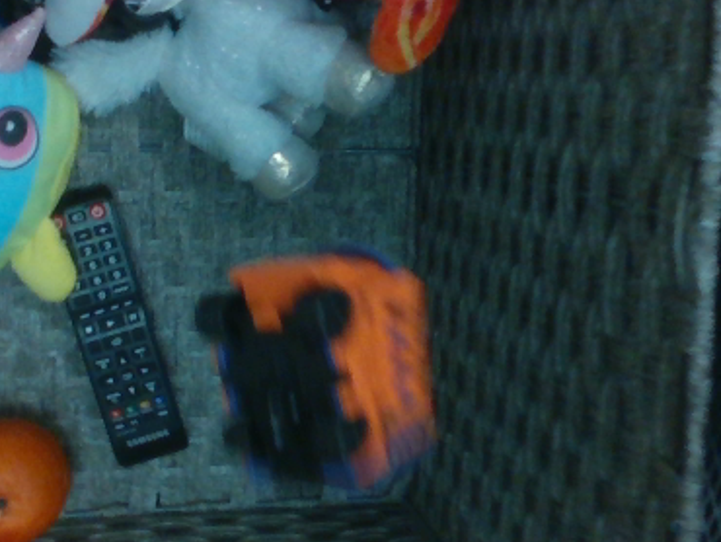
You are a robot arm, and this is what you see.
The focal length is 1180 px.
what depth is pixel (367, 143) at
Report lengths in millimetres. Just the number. 677
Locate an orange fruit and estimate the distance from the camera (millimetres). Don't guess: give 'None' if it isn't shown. (2, 482), 622 millimetres
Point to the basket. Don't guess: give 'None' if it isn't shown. (564, 172)
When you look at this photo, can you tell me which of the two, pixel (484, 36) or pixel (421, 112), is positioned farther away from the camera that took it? pixel (421, 112)
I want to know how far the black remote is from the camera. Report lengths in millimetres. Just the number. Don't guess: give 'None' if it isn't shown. 656
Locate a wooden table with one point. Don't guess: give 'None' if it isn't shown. None
